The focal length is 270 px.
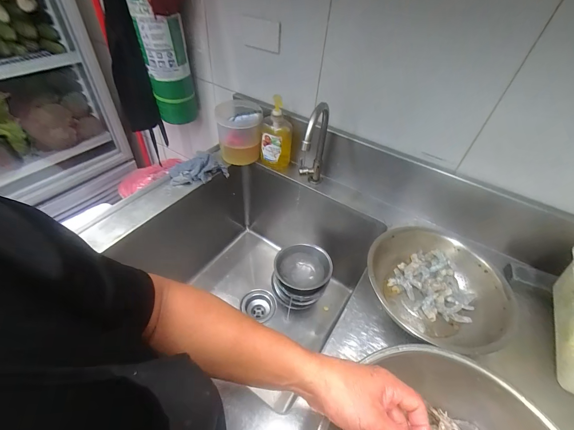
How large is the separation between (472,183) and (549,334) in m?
0.345

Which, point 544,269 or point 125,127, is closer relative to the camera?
point 544,269

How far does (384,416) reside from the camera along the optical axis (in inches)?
10.59

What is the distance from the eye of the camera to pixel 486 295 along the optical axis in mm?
544

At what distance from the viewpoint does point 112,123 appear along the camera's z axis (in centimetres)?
126.5

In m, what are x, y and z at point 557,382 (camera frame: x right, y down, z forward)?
(0.487, 0.302, 0.492)

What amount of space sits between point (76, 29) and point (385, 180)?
115.9cm

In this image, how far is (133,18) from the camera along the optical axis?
0.732 m

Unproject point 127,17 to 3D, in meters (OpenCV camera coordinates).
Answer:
(-0.437, -0.541, 0.750)

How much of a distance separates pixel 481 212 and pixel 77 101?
1564 millimetres

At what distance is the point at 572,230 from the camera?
611mm

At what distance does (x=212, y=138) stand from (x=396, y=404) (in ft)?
3.697

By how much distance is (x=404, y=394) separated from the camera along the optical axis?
29.0 centimetres

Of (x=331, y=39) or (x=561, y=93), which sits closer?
(x=561, y=93)

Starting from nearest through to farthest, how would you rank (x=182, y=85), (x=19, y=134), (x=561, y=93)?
(x=561, y=93), (x=182, y=85), (x=19, y=134)

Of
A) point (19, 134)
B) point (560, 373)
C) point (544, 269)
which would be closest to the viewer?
point (560, 373)

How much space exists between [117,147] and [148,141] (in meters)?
0.160

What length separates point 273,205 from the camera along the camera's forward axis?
101.5 cm

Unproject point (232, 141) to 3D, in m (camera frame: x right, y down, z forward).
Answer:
(-0.160, -0.216, 0.799)

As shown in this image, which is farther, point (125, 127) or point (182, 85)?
point (125, 127)

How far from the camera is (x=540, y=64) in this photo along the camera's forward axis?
49.3 cm

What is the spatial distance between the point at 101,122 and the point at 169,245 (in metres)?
0.685

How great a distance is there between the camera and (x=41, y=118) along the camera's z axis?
118.6 centimetres
